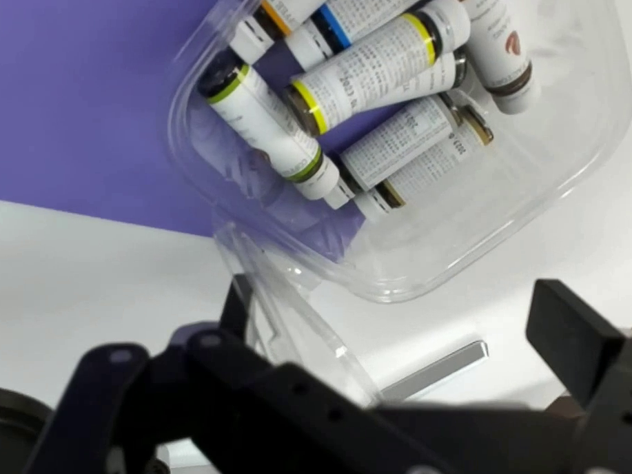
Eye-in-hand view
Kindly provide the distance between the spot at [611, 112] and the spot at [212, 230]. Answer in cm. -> 25.1 centimetres
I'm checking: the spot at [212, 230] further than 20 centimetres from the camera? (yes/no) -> yes
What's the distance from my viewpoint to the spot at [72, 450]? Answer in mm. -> 81 millimetres
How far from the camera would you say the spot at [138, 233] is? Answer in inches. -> 10.8 inches
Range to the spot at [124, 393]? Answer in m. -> 0.095 metres
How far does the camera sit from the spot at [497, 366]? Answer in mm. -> 499 millimetres
